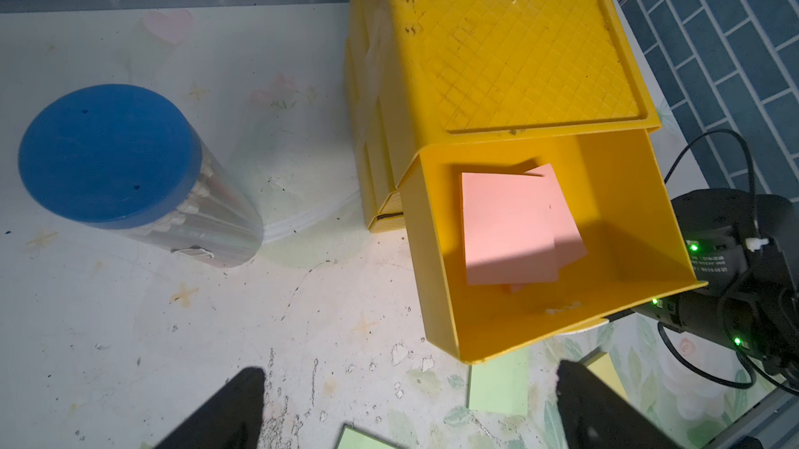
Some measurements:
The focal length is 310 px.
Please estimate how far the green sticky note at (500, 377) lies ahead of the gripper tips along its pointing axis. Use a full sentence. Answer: The along-axis distance from the fingertips to the green sticky note at (500, 377) works out to 17.2cm.
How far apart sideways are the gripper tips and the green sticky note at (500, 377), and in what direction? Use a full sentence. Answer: Laterally, the green sticky note at (500, 377) lies away from the gripper tips by 10.8cm to the right.
